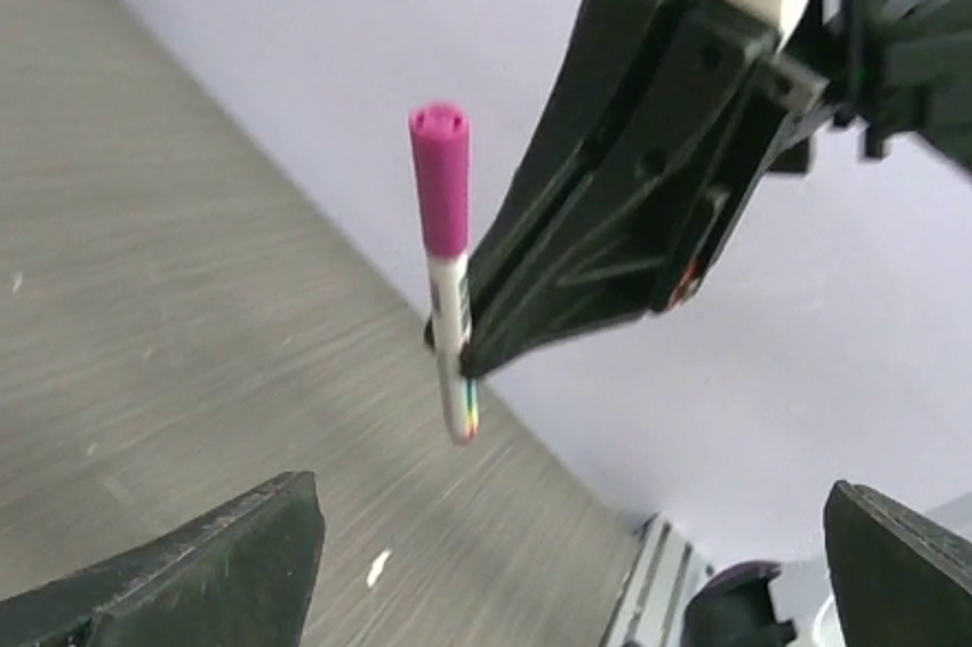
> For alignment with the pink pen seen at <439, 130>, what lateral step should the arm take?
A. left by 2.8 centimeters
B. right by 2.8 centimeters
A.
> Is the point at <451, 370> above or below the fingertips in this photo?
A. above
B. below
A.
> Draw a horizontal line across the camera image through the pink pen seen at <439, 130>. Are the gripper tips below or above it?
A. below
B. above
A.
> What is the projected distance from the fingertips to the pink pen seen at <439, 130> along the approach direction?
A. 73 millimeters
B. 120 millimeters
A.
